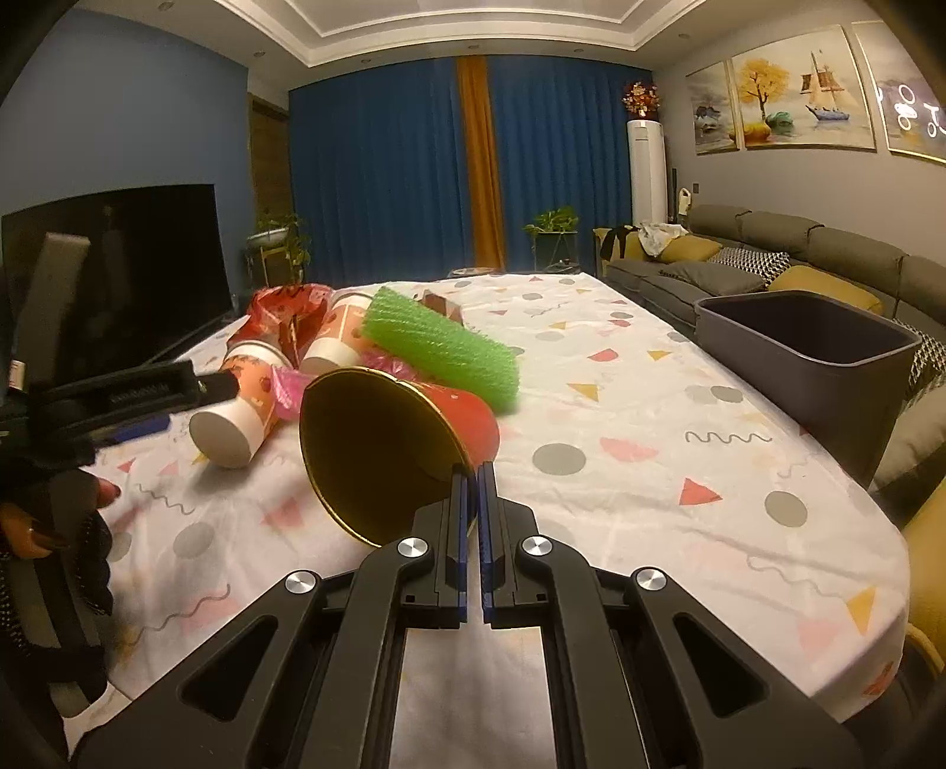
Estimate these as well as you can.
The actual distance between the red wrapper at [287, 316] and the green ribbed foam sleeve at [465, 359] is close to 17.1 centimetres.
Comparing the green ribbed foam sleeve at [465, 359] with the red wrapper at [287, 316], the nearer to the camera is the green ribbed foam sleeve.
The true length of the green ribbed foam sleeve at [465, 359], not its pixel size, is 11.9 centimetres.
